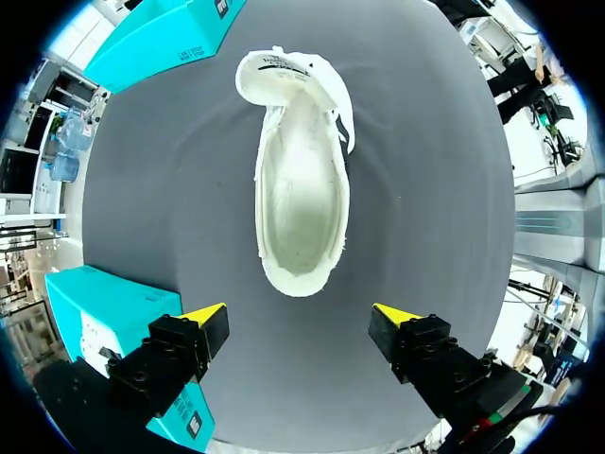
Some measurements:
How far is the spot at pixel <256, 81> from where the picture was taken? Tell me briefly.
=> 10.1 cm, roughly.
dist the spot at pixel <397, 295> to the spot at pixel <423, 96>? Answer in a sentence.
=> I get 33.6 cm.
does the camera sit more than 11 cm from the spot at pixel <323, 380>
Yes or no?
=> Yes.
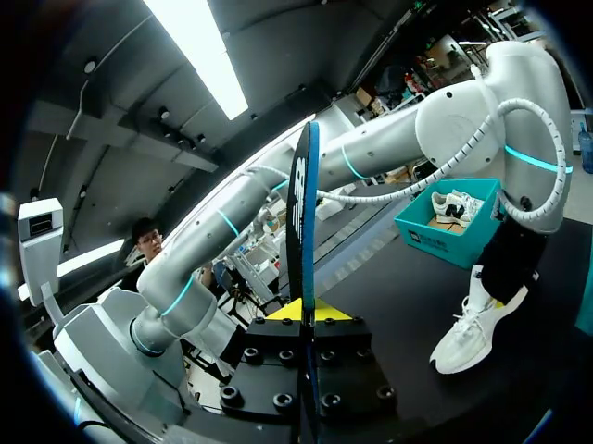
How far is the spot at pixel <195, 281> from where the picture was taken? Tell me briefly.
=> 36.9 cm, roughly.
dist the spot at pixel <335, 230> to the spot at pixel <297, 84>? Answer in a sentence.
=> I get 427.0 cm.
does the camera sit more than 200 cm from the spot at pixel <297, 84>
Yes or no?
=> Yes.
